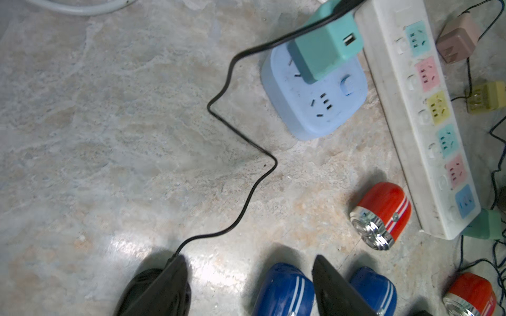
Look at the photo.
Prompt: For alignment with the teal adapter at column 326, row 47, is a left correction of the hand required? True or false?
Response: False

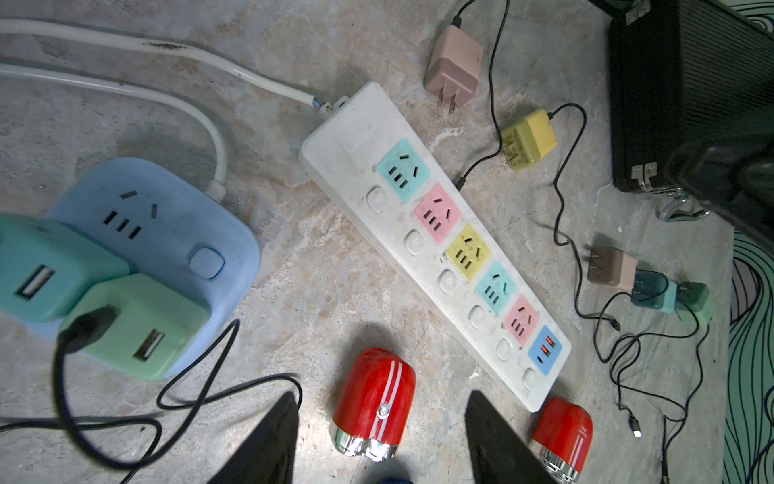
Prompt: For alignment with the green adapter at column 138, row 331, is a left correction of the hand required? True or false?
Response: True

